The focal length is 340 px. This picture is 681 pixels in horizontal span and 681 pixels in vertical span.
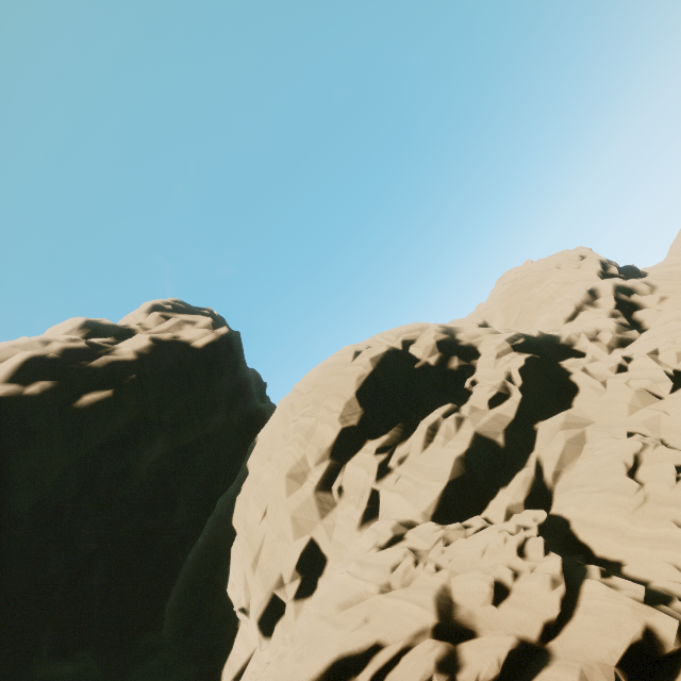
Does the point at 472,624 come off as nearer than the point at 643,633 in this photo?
No

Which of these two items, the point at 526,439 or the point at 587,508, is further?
the point at 526,439

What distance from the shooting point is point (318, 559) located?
41.3ft

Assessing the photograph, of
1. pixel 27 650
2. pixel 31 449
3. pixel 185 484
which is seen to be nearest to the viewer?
pixel 27 650

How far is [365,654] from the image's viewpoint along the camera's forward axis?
6430 millimetres

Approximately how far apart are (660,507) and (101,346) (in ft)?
113

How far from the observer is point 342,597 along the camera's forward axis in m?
8.29

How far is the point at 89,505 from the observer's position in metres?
19.7

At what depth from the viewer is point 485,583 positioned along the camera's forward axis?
7.29 meters

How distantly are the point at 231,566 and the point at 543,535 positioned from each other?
11929 millimetres

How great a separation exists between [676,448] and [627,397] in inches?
190

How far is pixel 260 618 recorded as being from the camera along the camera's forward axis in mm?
12016

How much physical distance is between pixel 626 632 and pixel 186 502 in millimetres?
24317

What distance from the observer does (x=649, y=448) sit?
11.0 meters

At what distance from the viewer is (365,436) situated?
47.0 ft

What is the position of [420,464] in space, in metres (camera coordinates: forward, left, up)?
(12.83, -3.03, -4.67)

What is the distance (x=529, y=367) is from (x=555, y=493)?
8.00m

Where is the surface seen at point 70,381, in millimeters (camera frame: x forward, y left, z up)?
(23125, 18319, -2782)

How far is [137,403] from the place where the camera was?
24047mm

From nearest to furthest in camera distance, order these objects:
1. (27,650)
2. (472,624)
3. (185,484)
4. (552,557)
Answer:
(472,624)
(552,557)
(27,650)
(185,484)

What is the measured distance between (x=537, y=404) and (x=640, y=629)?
11.9 metres

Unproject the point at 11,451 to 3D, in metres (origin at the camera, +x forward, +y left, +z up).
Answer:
(17.97, 17.38, -5.87)

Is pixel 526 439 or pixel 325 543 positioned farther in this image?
pixel 526 439
